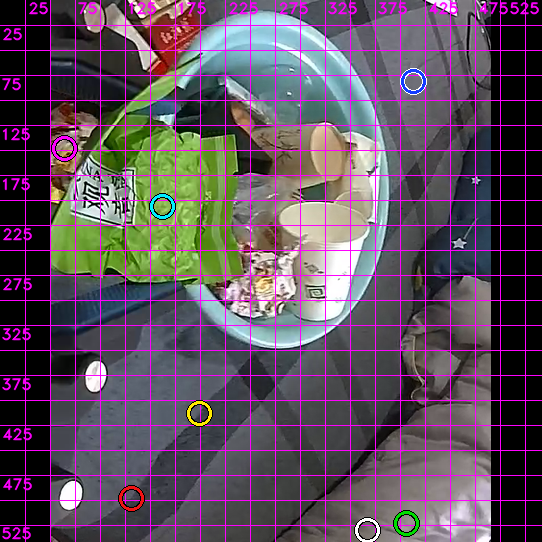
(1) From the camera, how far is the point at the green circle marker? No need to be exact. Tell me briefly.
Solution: Approximately 50 centimeters.
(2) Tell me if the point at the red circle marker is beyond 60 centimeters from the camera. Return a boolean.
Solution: False
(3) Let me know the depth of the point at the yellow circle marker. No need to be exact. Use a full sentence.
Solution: The camera is 41 centimeters from the point at the yellow circle marker.
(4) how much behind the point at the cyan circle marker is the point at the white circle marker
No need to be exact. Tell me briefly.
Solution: Around 37 centimeters deeper.
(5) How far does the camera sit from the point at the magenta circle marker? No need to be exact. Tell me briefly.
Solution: Depth: 23 centimeters.
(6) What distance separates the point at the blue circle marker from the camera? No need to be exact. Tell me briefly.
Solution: The depth is 64 centimeters.
